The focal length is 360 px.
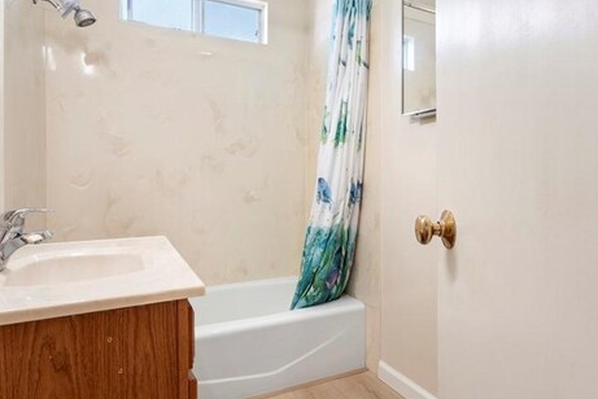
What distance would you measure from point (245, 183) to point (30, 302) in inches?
70.5

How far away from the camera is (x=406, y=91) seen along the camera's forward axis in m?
1.67

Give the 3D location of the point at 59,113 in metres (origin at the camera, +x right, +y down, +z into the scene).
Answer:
(-1.31, -0.48, 2.08)

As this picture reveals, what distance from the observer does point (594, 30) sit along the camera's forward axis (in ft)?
1.36

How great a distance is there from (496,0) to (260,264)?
7.34ft

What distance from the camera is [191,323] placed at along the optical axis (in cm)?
88

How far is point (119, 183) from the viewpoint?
2221 mm

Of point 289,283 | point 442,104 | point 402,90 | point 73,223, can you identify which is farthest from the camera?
point 289,283

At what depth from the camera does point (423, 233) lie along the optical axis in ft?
2.27

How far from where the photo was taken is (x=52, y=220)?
2.11 metres

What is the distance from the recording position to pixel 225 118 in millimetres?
2414

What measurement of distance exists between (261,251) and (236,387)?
3.17 feet

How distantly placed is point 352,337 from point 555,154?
5.70 ft

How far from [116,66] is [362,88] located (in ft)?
4.71

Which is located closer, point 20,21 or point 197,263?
point 20,21

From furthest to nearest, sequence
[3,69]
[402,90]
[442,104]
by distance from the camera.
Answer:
[402,90] → [3,69] → [442,104]

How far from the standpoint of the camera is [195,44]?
2.31 meters

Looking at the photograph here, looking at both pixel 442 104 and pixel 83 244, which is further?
pixel 83 244

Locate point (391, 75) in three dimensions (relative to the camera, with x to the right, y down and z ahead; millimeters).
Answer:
(484, -645, 1812)

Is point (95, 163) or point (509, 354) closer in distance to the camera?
point (509, 354)

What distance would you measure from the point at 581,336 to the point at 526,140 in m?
0.28

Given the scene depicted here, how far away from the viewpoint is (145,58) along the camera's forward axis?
7.25 ft

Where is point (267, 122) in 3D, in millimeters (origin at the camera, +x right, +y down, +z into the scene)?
(-206, -545, 2526)
